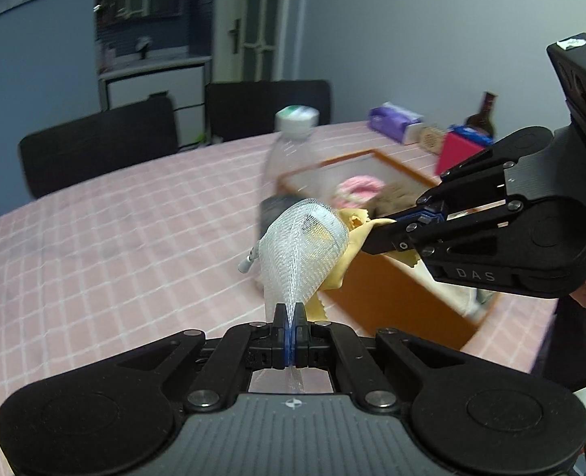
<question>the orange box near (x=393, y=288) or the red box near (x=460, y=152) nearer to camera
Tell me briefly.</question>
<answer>the orange box</answer>
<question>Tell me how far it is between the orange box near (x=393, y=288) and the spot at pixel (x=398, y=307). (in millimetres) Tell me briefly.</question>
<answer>~22 mm</answer>
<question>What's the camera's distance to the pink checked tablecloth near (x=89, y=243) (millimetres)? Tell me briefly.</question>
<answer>Approximately 393 mm.</answer>
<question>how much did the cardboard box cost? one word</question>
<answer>Unknown</answer>
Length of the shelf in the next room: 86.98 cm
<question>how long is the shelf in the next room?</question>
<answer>86.98 cm</answer>
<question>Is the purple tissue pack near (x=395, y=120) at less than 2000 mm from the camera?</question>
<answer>yes</answer>
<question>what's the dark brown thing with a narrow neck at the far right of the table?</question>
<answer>It looks like a bottle.</answer>
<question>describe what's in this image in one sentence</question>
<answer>A black robot gripper holds a crumpled, clear and yellowish plastic-looking item over a table with a pink checked cloth, with an open cardboard box of items and dark chairs behind it.</answer>
